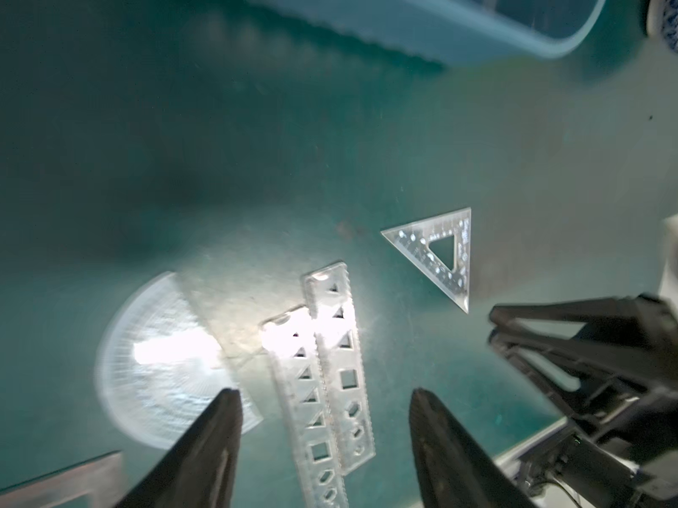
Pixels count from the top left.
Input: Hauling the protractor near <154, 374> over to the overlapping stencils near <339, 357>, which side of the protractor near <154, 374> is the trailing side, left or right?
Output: left
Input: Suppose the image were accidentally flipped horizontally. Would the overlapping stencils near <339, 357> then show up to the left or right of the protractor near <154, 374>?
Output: left
